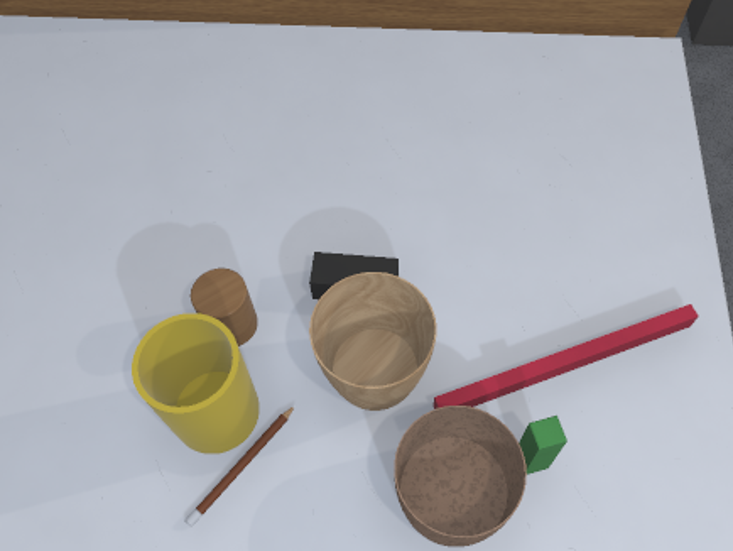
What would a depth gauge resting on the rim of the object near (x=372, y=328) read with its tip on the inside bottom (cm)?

7.6

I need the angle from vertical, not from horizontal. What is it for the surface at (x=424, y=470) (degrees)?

90

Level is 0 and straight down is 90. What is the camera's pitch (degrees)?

62

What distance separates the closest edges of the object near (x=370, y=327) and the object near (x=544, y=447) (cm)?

8.0

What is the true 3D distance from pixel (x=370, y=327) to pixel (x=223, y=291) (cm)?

12.2

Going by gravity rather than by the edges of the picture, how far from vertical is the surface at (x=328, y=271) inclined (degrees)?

90

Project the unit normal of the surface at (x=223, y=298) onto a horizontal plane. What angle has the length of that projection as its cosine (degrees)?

90

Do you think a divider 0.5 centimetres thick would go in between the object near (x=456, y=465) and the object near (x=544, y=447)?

yes

